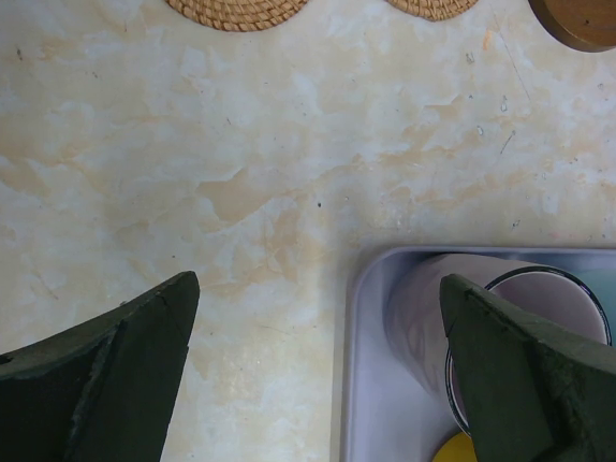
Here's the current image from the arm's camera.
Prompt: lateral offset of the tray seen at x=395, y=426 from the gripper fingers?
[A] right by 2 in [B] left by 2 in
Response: A

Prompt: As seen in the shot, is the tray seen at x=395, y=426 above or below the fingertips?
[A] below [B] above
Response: A

